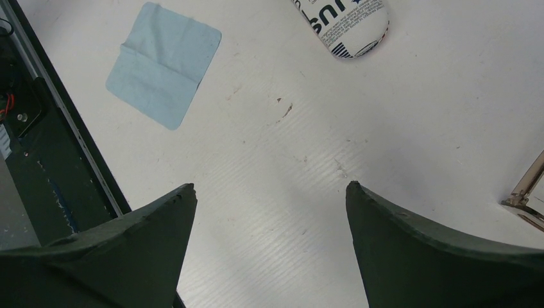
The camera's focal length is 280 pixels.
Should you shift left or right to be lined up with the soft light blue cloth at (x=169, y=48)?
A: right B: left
B
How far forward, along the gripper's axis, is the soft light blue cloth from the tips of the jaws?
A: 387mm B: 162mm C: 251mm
C
